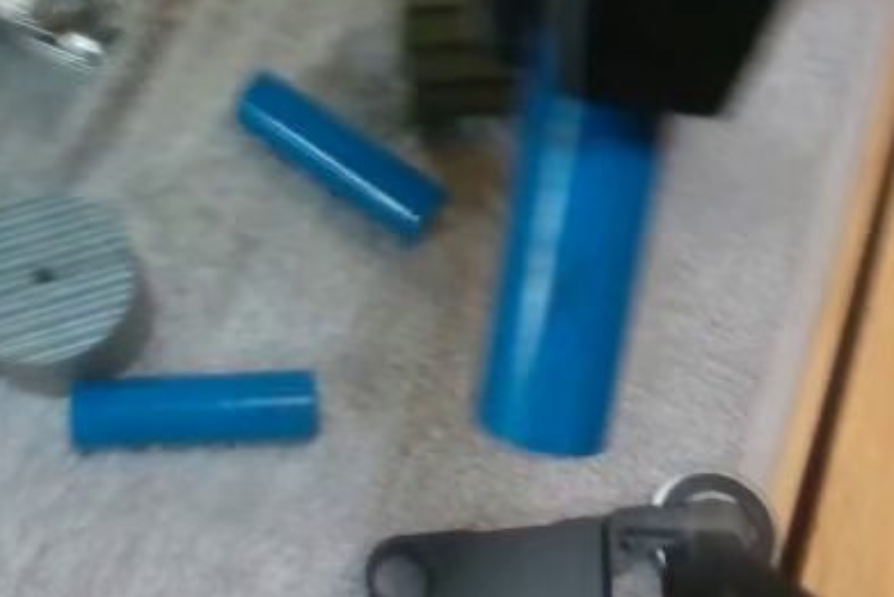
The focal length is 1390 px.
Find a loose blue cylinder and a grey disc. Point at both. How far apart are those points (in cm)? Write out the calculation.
Loose blue cylinder: pixel (195, 410), depth: about 35.8 cm
Grey disc: pixel (49, 291), depth: about 36.1 cm
Offset across the image: about 4.9 cm
Depth offset = 36.1 - 35.8 = 0.3 cm
Straight-line distance = sqrt(offset across the image^2 + depth offset^2) = sqrt(4.9^2 + 0.3^2) = 4.9 cm
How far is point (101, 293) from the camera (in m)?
0.36
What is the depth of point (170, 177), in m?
0.40
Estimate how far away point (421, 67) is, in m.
0.38
